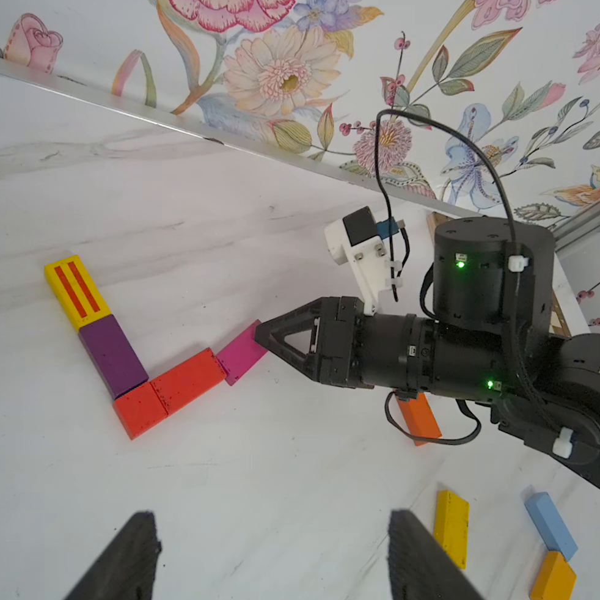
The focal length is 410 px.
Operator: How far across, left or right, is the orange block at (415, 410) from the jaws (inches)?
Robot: 5.9 inches right.
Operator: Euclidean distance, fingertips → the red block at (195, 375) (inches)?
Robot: 10.4 inches.
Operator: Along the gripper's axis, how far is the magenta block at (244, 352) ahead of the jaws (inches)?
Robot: 10.1 inches.
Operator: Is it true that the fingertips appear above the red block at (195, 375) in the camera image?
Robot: No.
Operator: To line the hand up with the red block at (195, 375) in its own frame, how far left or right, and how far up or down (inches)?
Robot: 2.6 inches left; 4.8 inches down.
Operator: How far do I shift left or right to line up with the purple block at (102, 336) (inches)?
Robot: 5.4 inches left.
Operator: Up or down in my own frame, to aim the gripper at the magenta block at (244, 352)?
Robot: Down.
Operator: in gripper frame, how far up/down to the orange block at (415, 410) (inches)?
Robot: 8.0 inches down.
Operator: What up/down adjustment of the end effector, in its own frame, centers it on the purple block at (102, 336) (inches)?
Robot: 3.2 inches down.
